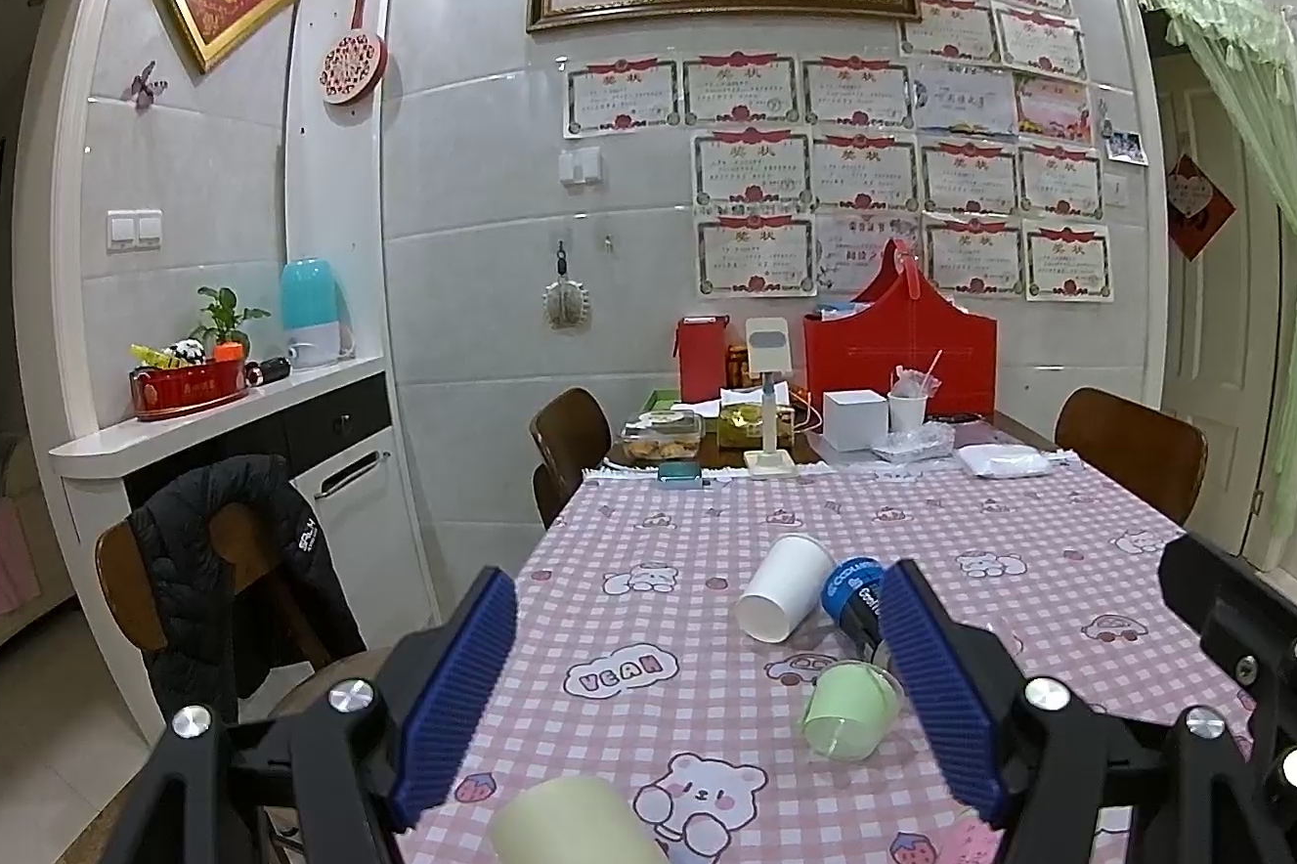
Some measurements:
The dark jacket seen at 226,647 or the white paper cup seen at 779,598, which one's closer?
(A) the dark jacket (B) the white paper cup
B

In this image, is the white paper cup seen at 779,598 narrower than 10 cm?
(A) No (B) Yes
B

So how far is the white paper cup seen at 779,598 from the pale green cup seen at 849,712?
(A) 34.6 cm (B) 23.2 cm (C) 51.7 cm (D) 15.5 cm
D

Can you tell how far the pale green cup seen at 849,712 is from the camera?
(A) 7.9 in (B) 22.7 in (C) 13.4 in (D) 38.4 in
C

